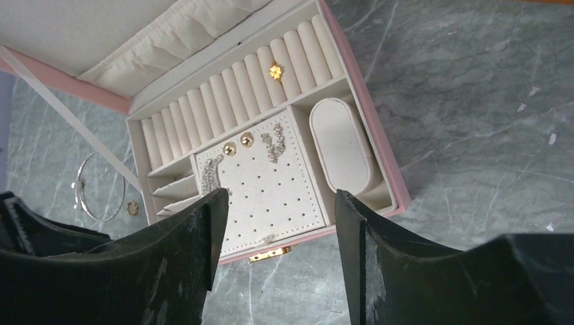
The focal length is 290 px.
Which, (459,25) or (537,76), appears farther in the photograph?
(459,25)

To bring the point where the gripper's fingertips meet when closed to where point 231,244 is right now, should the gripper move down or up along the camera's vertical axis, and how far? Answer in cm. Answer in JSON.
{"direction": "down", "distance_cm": 5.2}

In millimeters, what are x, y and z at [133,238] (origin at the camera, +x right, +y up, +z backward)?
(-48, -24, -89)

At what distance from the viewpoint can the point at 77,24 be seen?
22.0cm

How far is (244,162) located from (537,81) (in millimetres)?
241

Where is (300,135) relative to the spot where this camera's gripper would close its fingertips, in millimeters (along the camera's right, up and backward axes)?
(12, 38, -76)

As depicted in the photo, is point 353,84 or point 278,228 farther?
point 278,228

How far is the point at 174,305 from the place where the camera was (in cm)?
8.2

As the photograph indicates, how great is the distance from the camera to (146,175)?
0.969 feet

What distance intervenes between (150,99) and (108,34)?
0.070 m

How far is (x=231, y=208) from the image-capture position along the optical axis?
0.817 ft

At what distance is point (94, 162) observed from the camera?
0.459 metres

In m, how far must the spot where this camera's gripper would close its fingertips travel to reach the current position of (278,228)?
0.087

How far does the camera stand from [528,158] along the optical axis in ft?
0.746

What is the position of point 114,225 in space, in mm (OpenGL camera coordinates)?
(-265, -95, -433)

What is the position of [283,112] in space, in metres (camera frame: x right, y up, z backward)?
(-0.007, 0.040, -0.237)

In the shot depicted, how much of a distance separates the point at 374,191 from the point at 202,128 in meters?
0.169

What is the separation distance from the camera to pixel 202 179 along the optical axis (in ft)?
0.870

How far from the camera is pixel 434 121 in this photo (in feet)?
0.842

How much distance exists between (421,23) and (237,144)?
0.198m

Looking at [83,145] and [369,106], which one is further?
[83,145]

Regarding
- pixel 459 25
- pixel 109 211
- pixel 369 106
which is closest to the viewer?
pixel 369 106

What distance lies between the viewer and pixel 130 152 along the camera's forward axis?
0.424 m

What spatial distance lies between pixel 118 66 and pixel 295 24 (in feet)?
0.526

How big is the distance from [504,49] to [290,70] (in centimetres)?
17.5

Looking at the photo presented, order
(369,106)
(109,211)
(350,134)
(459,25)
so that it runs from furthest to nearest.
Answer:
1. (109,211)
2. (459,25)
3. (369,106)
4. (350,134)

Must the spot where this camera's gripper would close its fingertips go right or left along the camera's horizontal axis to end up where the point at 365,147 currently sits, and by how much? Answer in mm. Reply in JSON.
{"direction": "right", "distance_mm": 56}
